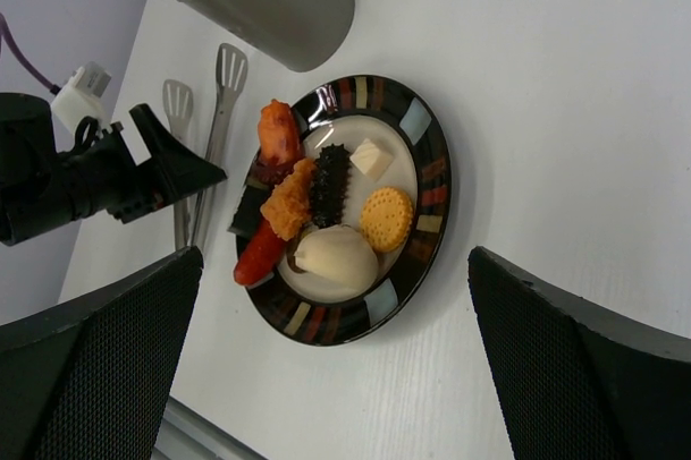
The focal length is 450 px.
> Operator check: the orange nugget at 286,210 left or right of TCP?
left
> The orange nugget at 286,210 — depth?
355 mm
